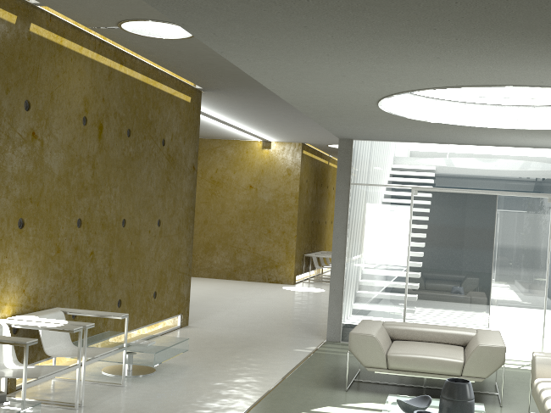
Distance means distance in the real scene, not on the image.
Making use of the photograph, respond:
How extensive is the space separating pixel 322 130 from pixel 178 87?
5158mm

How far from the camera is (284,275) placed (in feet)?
57.2

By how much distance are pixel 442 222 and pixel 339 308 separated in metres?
1.77

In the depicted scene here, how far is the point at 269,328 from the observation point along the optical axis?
10764 mm

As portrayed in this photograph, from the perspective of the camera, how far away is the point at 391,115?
24.3 feet

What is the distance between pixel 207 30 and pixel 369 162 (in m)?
5.75

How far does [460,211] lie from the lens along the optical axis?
9.55 metres

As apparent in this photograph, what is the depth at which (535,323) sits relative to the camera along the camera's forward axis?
9.29 meters

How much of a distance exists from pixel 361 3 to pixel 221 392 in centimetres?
433

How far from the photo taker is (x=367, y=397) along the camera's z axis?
6.95 meters

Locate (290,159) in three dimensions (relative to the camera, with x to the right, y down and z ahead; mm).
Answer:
(351, -1095, 17462)

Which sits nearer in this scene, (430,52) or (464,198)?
(430,52)

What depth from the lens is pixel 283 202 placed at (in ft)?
57.4

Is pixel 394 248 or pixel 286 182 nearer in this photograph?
pixel 394 248

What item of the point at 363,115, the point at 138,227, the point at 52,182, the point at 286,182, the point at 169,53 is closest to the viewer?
the point at 52,182

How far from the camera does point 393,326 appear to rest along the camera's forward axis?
25.5 ft

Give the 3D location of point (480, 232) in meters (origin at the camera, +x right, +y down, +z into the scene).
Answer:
(2.62, 0.34, 9.48)

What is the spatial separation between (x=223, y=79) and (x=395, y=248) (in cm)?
309

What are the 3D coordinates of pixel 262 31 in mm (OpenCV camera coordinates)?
(-72, -991, 4325)

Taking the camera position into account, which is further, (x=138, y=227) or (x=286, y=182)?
(x=286, y=182)

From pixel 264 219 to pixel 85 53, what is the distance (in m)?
10.4

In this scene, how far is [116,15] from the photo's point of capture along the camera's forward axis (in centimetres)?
672

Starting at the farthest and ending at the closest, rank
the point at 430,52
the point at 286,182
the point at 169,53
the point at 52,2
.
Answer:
the point at 286,182
the point at 169,53
the point at 52,2
the point at 430,52
